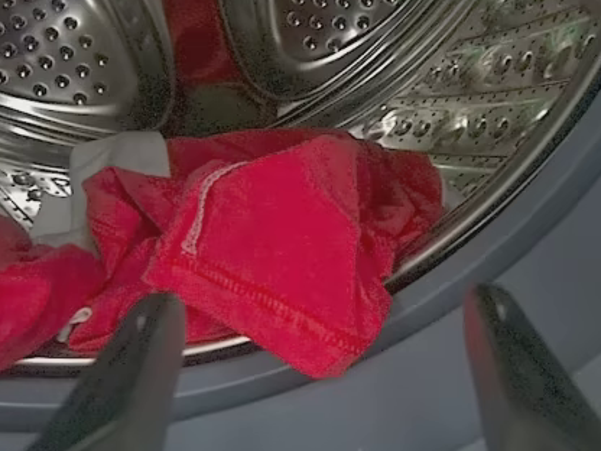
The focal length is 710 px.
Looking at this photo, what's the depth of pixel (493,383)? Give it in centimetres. 8.6
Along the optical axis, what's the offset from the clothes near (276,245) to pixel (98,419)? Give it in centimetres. -13.6
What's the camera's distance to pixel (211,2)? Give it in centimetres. 46.2
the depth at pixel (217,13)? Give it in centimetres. 46.8
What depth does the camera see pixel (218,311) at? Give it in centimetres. 22.2
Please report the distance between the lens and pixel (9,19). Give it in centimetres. 44.4
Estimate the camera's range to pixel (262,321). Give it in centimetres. 21.6
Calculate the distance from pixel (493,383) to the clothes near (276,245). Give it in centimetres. 13.6
